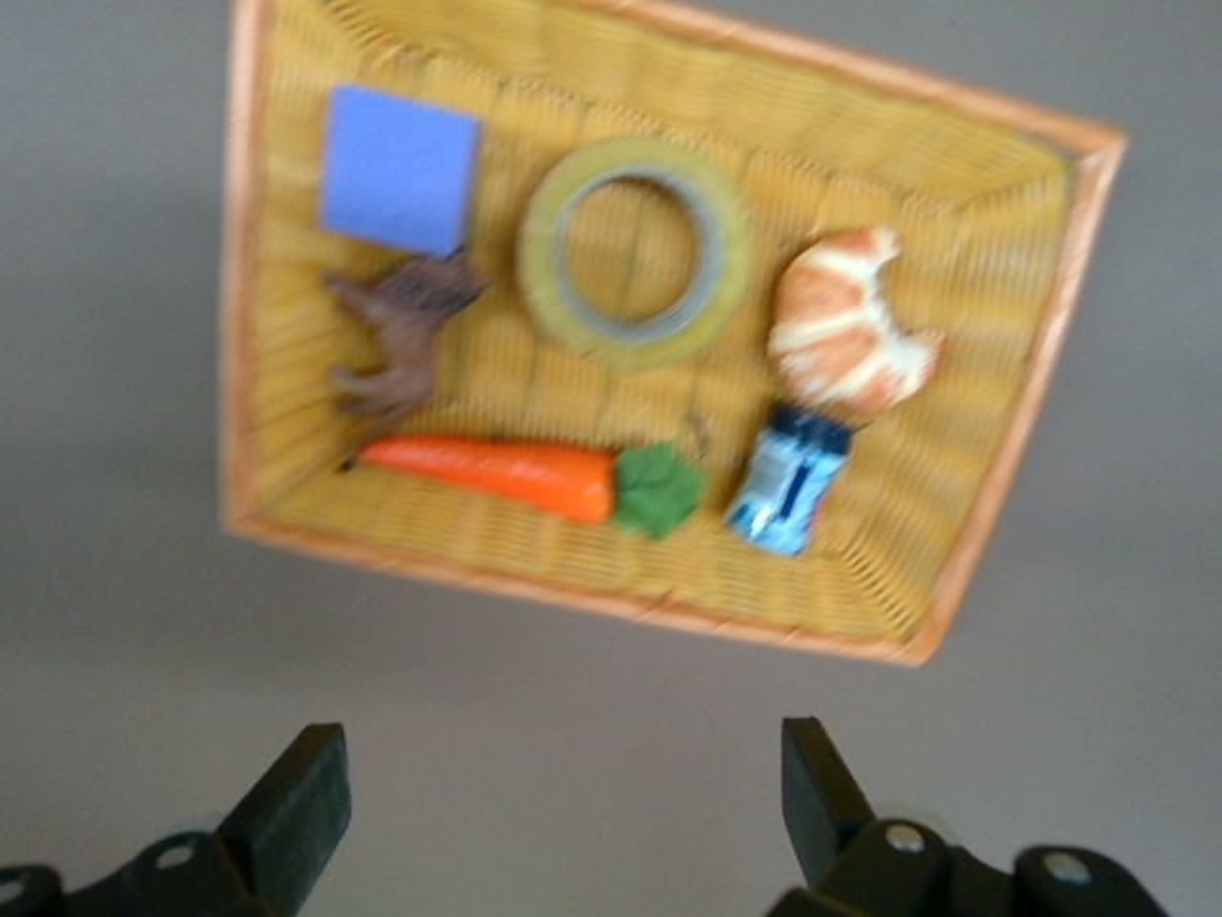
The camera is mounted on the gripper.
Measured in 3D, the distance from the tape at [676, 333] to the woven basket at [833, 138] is 12.1 cm.
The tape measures 11.1 cm across.
